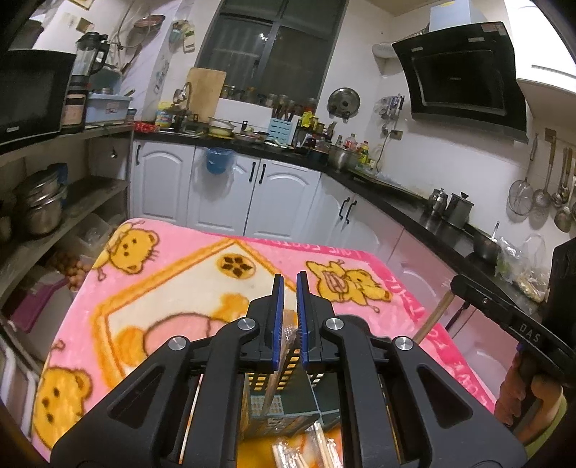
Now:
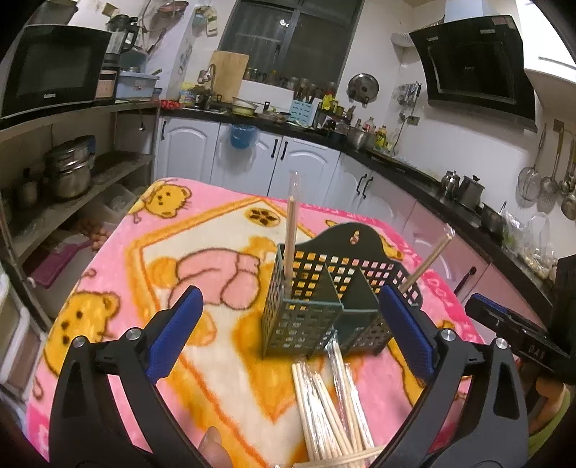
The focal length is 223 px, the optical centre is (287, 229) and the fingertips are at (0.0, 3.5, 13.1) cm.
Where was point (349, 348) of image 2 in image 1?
[332, 426]
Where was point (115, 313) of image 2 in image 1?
[88, 393]
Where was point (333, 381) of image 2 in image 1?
[315, 460]
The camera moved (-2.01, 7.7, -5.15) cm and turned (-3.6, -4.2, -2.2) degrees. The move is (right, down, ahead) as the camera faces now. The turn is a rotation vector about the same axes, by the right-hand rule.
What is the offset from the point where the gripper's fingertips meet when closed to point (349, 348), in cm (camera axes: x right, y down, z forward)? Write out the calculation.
Match in image 1: (332, 426)
Lens distortion: too large to triangulate
Estimated depth ≈ 24.7 cm
Right of the camera ≈ 7.9 cm
Down from the camera ≈ 15.3 cm
Offset = (right, down, depth) - fingertips = (7.9, 15.3, 24.7) - (0.0, 3.5, 13.1) = (7.9, 11.8, 11.6) cm
Would closing now pinch that exact spot? no
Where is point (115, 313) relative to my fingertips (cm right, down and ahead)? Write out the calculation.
Match in image 1: (88, 393)
Lens distortion: too large to triangulate
Estimated depth ≈ 20.8 cm
Right of the camera ≈ -22.4 cm
Down from the camera ≈ 10.9 cm
Offset = (right, down, depth) - fingertips = (-22.4, 10.9, 20.8) - (0.0, 3.5, 13.1) = (-22.4, 7.4, 7.7) cm
Would closing now pinch that exact spot? no
